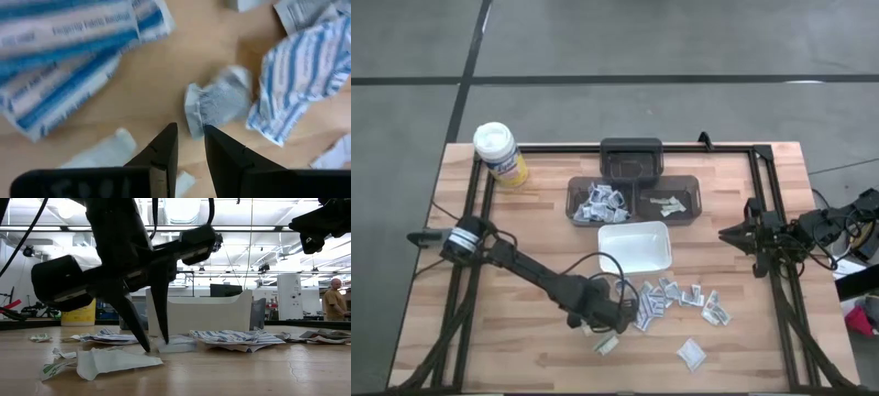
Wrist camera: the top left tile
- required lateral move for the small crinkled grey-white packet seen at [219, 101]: right
